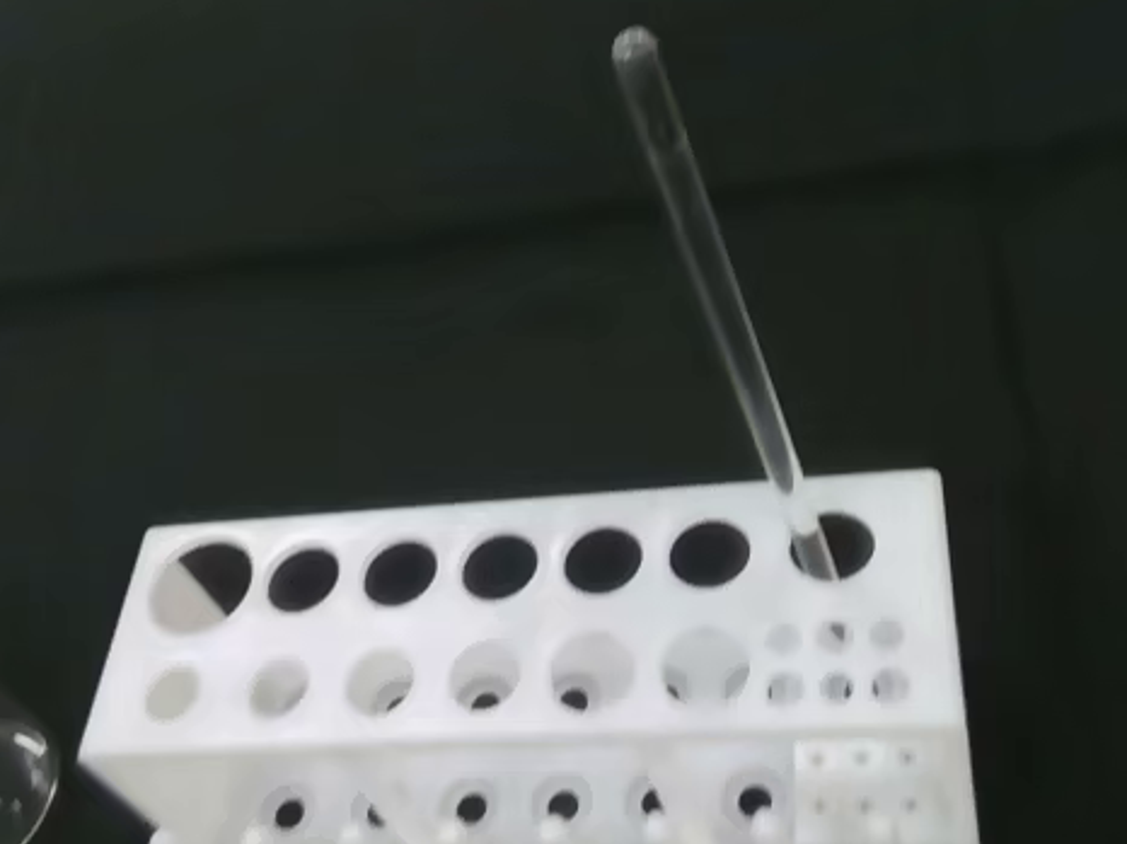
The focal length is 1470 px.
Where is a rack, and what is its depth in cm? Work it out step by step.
Position in the image: (526, 690)
Edge pixels: (83, 761), (961, 699)
Span in pixels = sqrt((961 - 83)**2 + (761 - 699)**2) = 880 px
Real span ~ 22.7 cm
Distance = focal length * real span / span in pixels = 1470 * 22.7 / 880 = 37.9 cm
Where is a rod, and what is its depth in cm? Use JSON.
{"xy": [717, 303], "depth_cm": 31.5}
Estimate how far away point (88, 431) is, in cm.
58.9
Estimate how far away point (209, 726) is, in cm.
38.7
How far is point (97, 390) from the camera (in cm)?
60.3
